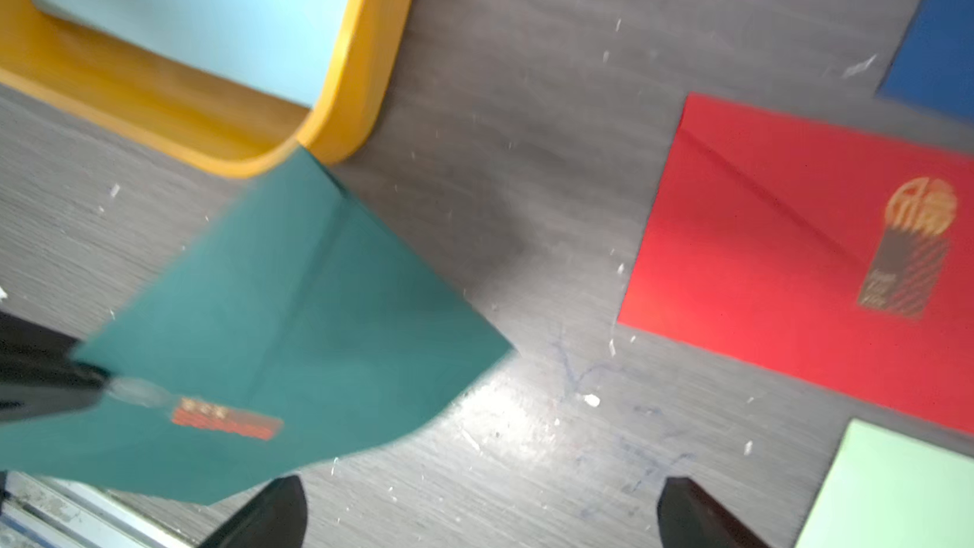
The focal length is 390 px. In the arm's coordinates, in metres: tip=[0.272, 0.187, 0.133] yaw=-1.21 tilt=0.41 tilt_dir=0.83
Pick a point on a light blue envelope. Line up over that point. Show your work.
Light blue envelope: pixel (221, 7)
Going straight down, the gripper lands at: (541, 346)
Error right in the image ≈ -0.155 m
Error up in the image ≈ 0.161 m
Image right, in the arm's axes = (cos(yaw), sin(yaw)) = (cos(-1.21), sin(-1.21)) = (0.353, -0.936)
Image up, in the arm's axes = (-sin(yaw), cos(yaw)) = (0.936, 0.353)
Move = error right × image right + error up × image up = -0.155 × (0.353, -0.936) + 0.161 × (0.936, 0.353) = (0.096, 0.202) m
New position = tip + move = (0.272, 0.187) + (0.096, 0.202) = (0.368, 0.389) m
Distance to move = √(0.096² + 0.202²) = 0.224 m
Lined up already (within 0.02 m)? 0.224 ≥ 0.02, so no
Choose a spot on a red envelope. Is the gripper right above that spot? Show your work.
Red envelope: pixel (829, 282)
Going straight down, the gripper lands at: (541, 346)
Error right in the image ≈ 0.134 m
Error up in the image ≈ 0.037 m
Image right, in the arm's axes = (cos(yaw), sin(yaw)) = (cos(-1.21), sin(-1.21)) = (0.353, -0.936)
Image up, in the arm's axes = (-sin(yaw), cos(yaw)) = (0.936, 0.353)
Move = error right × image right + error up × image up = 0.134 × (0.353, -0.936) + 0.037 × (0.936, 0.353) = (0.082, -0.112) m
New position = tip + move = (0.272, 0.187) + (0.082, -0.112) = (0.354, 0.075) m
Distance to move = √(0.082² + (-0.112)²) = 0.139 m
Lined up (within 0.02 m)? 0.139 ≥ 0.02, so no
